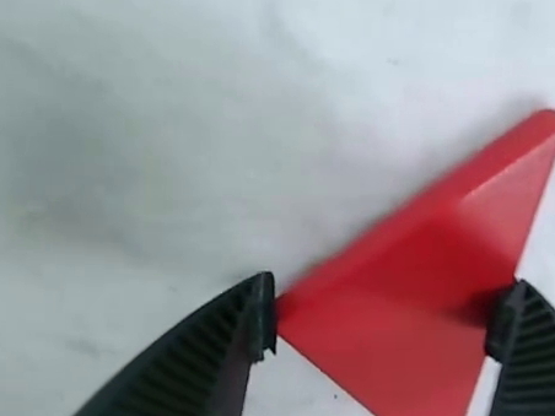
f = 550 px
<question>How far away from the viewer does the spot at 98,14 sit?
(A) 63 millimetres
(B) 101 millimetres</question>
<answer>B</answer>
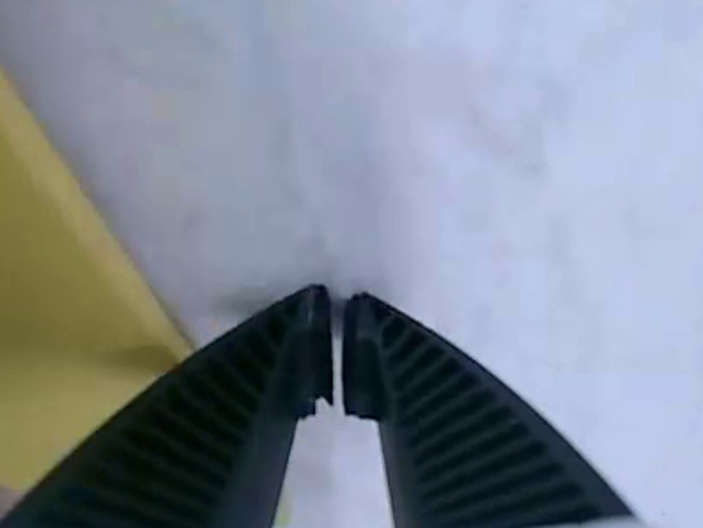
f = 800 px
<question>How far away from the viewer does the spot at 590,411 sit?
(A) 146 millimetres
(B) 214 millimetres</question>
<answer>A</answer>
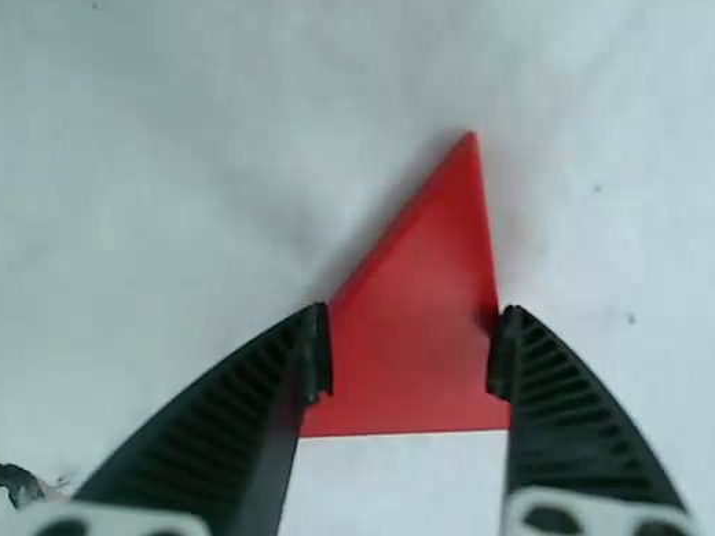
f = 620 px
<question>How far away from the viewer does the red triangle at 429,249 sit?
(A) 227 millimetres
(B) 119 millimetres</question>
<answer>B</answer>
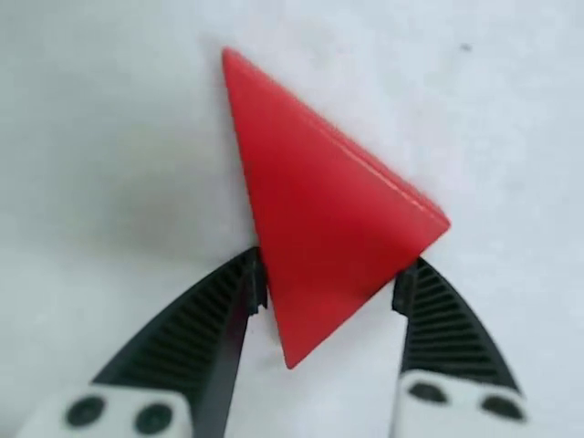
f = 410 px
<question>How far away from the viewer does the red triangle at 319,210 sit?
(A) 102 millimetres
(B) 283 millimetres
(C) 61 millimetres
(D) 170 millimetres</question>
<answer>A</answer>
